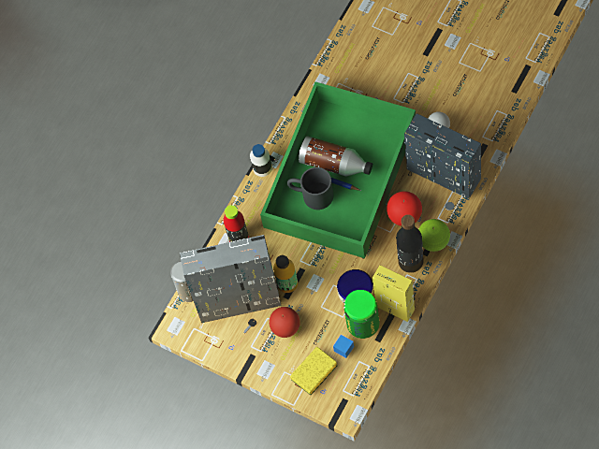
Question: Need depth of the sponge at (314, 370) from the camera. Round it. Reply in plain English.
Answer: It's about 14 ft away.

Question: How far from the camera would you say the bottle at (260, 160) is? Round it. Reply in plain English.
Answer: Maybe 14 ft.

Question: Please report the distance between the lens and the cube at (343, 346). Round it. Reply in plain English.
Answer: Roughly 14 ft.

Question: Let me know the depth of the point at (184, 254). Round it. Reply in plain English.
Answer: Estimated at 13 ft.

